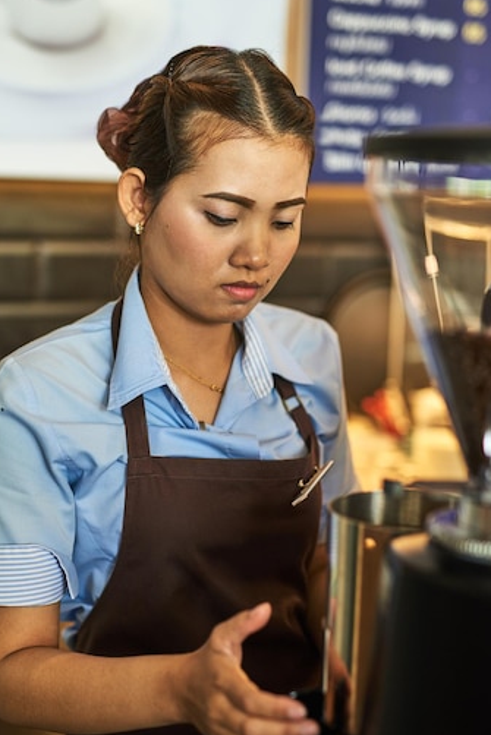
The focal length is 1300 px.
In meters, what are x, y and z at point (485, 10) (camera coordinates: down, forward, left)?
(-0.76, 2.80, -0.51)

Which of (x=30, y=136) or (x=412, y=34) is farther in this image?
(x=412, y=34)

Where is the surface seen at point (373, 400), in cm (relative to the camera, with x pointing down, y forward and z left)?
(7, 283, -28)

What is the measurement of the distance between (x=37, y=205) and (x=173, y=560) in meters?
1.42

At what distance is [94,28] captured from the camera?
233cm

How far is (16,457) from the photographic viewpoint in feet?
3.77

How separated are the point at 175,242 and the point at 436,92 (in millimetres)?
1746

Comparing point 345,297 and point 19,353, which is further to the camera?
point 345,297

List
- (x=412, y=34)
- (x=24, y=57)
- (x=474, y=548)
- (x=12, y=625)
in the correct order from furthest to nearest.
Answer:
(x=412, y=34)
(x=24, y=57)
(x=12, y=625)
(x=474, y=548)

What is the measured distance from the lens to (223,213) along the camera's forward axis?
1.15 metres

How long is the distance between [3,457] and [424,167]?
1.73ft

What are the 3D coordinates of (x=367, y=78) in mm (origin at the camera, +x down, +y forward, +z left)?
(-603, 2723, -253)

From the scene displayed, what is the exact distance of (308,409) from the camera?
4.62 feet

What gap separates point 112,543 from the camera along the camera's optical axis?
1219 mm

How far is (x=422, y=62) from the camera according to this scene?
9.07ft

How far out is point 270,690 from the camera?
131 centimetres

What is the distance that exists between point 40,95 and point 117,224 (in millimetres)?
340

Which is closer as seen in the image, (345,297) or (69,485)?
(69,485)

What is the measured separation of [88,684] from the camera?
1020 millimetres

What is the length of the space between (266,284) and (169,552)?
27 centimetres

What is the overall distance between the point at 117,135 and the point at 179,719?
2.01ft

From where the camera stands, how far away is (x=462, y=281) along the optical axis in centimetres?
82

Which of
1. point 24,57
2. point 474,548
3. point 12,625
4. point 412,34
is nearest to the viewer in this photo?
point 474,548
